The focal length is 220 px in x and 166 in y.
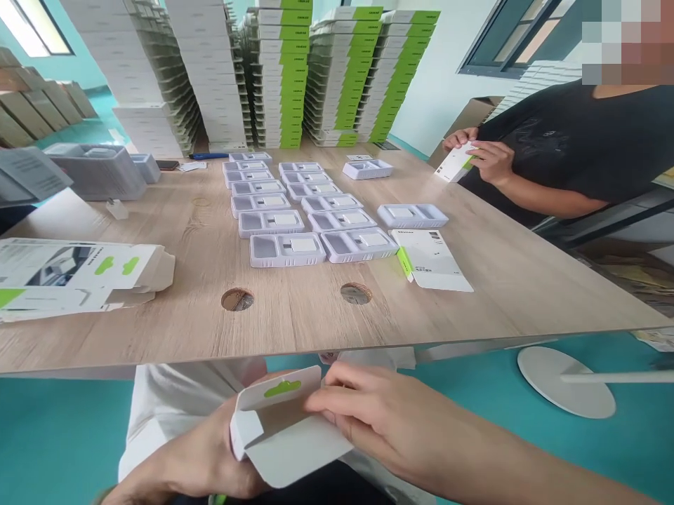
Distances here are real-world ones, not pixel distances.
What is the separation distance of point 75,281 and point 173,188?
47.2cm

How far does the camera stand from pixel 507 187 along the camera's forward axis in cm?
77.7

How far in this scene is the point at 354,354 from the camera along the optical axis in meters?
0.580

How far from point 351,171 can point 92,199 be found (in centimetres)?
75.0

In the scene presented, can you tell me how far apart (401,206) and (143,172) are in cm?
69.5

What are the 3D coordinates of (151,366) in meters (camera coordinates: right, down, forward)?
(-0.350, 0.292, 0.351)

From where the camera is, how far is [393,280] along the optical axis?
440 mm

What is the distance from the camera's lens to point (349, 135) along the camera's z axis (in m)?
0.944

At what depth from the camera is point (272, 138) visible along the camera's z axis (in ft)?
2.675

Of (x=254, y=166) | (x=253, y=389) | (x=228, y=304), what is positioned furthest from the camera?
(x=254, y=166)

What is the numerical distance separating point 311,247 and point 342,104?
91.3cm

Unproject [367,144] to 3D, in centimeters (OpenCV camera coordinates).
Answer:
(13.1, -67.1, 106.5)

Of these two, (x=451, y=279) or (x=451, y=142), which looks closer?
(x=451, y=279)

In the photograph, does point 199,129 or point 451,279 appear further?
point 199,129

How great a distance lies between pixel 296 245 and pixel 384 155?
82.6 cm

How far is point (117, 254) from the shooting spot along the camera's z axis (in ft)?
0.793

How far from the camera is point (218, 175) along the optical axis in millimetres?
628

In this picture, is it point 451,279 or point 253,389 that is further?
point 451,279

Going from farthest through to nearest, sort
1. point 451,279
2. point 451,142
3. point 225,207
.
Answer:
point 451,142 > point 225,207 > point 451,279

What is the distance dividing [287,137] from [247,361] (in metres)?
1.021

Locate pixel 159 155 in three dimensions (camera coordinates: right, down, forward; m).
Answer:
(-0.613, -0.454, 0.631)

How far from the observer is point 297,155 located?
82.5cm

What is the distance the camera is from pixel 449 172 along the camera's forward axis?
824 millimetres
